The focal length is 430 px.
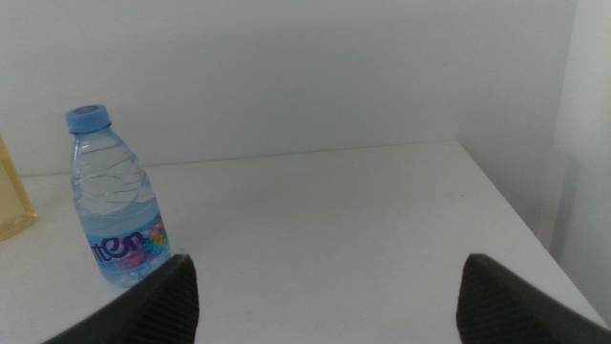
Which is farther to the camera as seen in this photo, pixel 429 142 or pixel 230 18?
pixel 429 142

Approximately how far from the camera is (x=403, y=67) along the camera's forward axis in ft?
1.963

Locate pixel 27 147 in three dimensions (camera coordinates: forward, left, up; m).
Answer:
(0.643, 0.404, 0.039)

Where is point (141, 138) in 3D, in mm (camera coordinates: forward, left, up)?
(638, 232, 53)

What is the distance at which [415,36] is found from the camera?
22.82 inches

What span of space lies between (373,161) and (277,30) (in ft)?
0.723

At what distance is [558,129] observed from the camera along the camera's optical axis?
63.3cm

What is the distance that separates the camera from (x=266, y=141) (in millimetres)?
644

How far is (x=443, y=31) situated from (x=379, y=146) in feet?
0.592

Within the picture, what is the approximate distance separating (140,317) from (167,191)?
1.683 feet

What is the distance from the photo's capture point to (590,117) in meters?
0.553

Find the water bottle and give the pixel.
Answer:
(114, 210)

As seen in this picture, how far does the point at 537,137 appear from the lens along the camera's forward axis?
2.126ft

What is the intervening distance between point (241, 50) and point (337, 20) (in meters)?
0.134

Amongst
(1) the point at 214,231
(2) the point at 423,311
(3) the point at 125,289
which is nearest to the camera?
(2) the point at 423,311

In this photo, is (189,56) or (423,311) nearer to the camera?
(423,311)

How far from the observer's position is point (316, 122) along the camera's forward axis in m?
0.632

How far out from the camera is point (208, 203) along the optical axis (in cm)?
53.8

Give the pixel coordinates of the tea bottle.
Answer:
[11,206]
